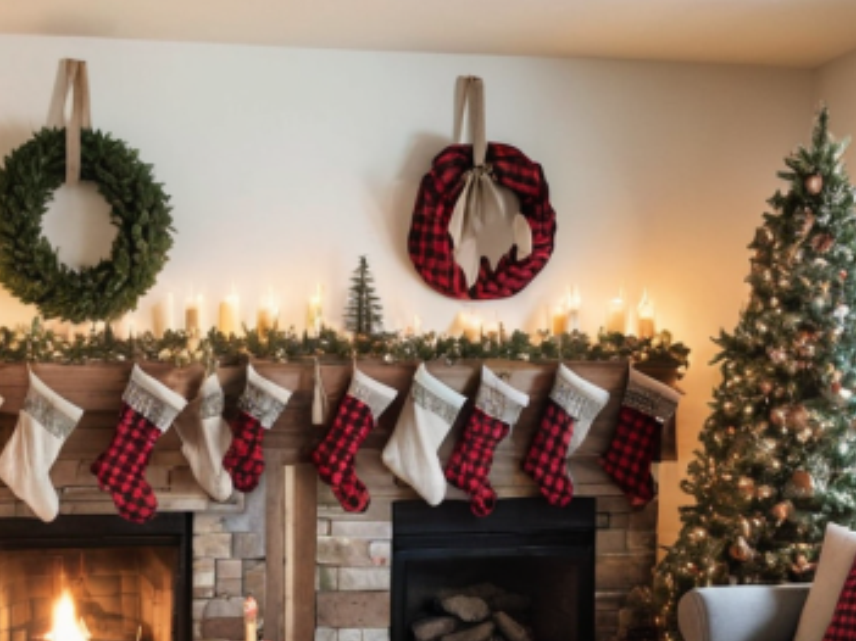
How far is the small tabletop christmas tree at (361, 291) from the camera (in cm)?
464.1
